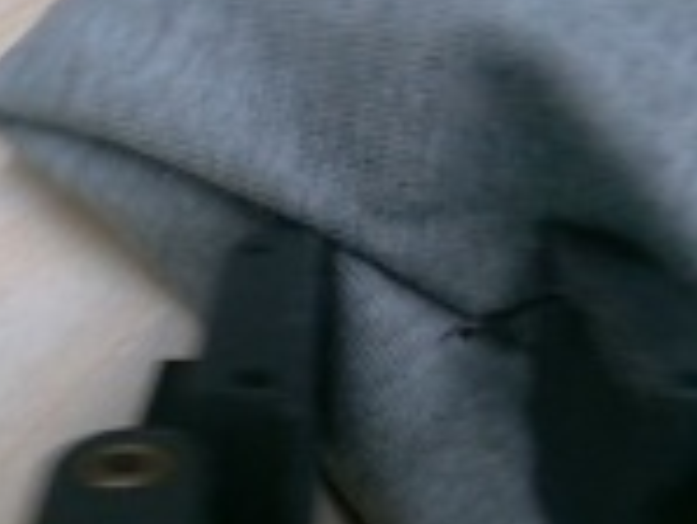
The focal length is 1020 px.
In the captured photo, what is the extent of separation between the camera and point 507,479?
0.300 ft

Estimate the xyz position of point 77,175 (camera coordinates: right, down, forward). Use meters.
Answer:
(-0.027, -0.009, 0.102)

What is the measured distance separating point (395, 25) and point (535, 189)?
21 mm

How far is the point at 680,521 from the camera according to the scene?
7.4 cm

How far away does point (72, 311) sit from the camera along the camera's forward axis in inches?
4.55

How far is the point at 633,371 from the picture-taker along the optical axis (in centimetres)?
7.5

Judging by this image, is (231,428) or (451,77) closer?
(231,428)

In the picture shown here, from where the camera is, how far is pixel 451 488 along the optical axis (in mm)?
90

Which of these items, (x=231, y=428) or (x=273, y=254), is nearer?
(x=231, y=428)

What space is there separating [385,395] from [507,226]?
0.02m

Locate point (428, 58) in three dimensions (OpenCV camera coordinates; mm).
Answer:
(8, -20, 98)

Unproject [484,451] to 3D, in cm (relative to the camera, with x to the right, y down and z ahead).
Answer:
(1.2, 1.7, 9.2)

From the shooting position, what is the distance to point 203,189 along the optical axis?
100 millimetres

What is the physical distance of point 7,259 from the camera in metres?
0.12

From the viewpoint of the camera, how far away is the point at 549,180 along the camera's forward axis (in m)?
0.10

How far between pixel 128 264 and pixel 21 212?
0.02 metres

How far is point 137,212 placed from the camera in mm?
100
